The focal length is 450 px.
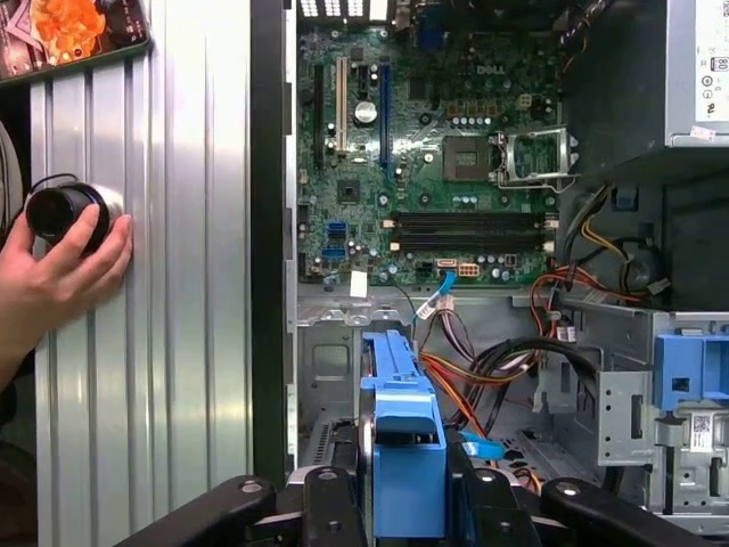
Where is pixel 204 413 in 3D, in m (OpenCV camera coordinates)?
(-0.158, 0.132, 0.444)

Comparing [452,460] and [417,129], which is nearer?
[452,460]

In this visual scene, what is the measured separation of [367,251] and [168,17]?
30.0 centimetres

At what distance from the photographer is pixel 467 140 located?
1.372 feet

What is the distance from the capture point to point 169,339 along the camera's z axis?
17.58 inches

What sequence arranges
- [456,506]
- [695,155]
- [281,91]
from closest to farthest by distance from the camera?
[456,506] → [281,91] → [695,155]

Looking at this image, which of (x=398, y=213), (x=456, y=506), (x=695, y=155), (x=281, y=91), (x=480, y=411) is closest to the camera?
(x=456, y=506)

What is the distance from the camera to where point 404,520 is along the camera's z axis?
5.01 inches

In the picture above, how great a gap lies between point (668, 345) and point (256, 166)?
0.27 metres

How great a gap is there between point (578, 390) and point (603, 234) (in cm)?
15.4

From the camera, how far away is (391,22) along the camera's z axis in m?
0.41

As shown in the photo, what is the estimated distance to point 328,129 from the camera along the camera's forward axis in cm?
41.4

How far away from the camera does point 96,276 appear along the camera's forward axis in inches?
16.07

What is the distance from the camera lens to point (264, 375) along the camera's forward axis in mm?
270

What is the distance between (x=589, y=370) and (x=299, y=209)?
0.28 m

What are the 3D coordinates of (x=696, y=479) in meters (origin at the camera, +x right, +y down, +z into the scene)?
(0.214, 0.129, 0.287)

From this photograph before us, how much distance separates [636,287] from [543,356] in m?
0.13

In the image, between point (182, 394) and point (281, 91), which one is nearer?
point (281, 91)

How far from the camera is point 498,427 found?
44.1 centimetres

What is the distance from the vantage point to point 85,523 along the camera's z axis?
44.3 centimetres

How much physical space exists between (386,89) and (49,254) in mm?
331

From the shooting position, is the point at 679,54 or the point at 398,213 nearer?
the point at 679,54

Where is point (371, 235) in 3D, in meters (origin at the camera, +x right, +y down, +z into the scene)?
(0.007, -0.041, 0.422)
